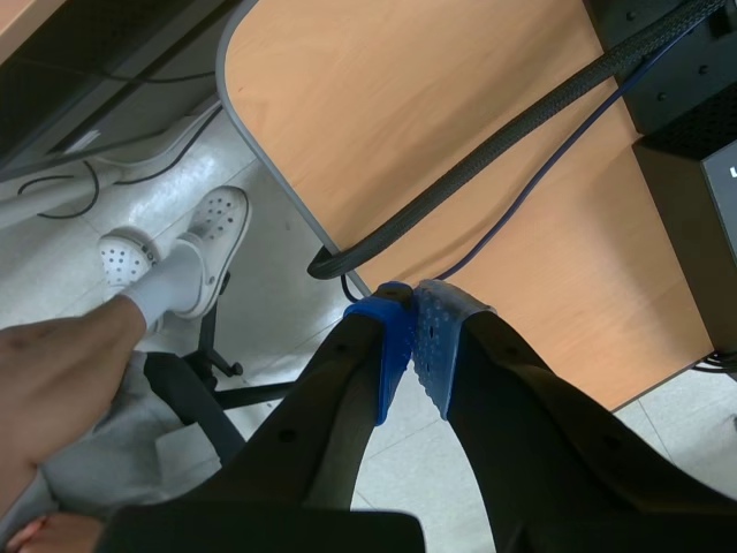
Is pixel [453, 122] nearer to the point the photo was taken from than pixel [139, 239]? Yes.
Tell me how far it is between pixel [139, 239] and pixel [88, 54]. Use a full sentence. The real-world distance between pixel [139, 239] and pixel [88, 54] is approximately 78.4 cm.
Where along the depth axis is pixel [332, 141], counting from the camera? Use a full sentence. The scene depth at pixel [332, 141] is 33.8 cm.
